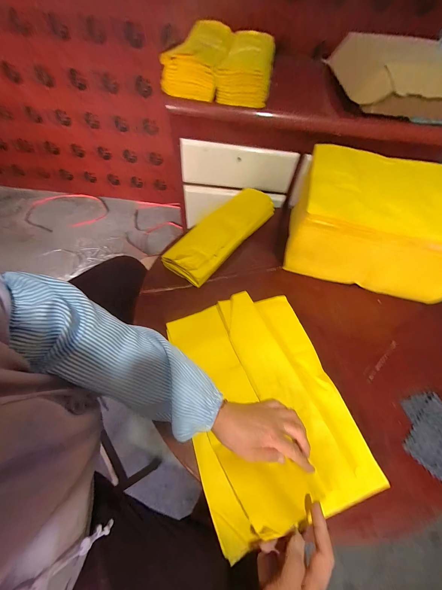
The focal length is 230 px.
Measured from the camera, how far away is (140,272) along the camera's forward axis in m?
0.574

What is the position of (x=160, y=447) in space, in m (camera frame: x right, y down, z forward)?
(-0.201, 0.505, 0.773)

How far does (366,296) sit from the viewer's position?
0.573m

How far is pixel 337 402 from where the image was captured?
418 millimetres

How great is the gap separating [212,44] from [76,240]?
104.5cm

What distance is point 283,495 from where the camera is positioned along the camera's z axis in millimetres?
329

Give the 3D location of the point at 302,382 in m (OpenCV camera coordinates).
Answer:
(0.153, 0.164, 0.438)

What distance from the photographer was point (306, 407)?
0.416 m

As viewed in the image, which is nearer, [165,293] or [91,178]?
[165,293]

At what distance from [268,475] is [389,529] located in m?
0.206

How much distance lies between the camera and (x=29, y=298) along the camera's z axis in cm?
23.7

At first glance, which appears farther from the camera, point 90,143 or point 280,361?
point 90,143

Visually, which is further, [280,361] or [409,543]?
[409,543]

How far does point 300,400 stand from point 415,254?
357 mm

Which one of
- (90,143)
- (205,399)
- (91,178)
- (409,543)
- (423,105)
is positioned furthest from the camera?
(91,178)

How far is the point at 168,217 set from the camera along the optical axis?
1483mm

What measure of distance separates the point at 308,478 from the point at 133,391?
0.290 meters

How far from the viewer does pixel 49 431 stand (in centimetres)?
22.0

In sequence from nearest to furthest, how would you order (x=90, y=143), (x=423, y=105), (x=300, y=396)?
(x=300, y=396) → (x=423, y=105) → (x=90, y=143)

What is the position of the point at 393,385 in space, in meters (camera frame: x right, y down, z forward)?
(0.340, 0.179, 0.461)

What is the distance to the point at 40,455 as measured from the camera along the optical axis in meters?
0.212

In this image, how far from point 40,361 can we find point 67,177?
1.553 m

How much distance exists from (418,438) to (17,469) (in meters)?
0.569
